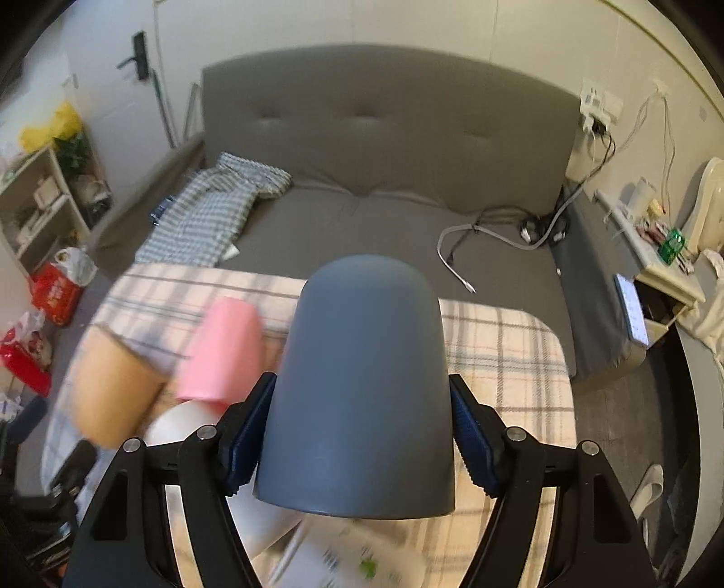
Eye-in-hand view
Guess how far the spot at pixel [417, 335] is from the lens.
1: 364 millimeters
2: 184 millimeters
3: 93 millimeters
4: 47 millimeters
3
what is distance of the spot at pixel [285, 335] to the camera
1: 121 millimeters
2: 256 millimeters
2
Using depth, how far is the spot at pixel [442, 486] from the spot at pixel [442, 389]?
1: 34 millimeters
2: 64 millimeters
1
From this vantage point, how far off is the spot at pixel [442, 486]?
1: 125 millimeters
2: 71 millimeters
2
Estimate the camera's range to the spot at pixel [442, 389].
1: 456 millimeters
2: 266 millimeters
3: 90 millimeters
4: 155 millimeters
3
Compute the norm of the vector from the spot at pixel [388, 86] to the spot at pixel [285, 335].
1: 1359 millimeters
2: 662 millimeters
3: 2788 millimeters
2
